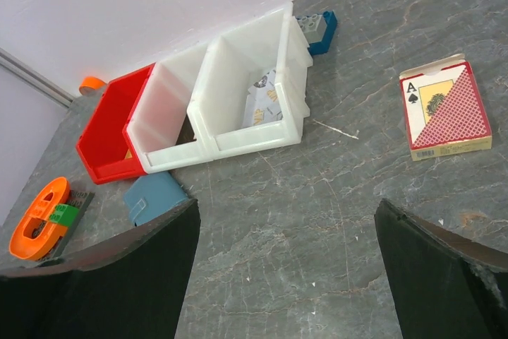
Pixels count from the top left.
gripper tip distance to the playing-card box seen at (446, 109) = 20.8 cm
gripper tip distance to the dark-blue toy brick seen at (323, 46) = 33.5 cm
gripper tip distance to the silvery-grey card seen at (264, 99) = 30.0 cm
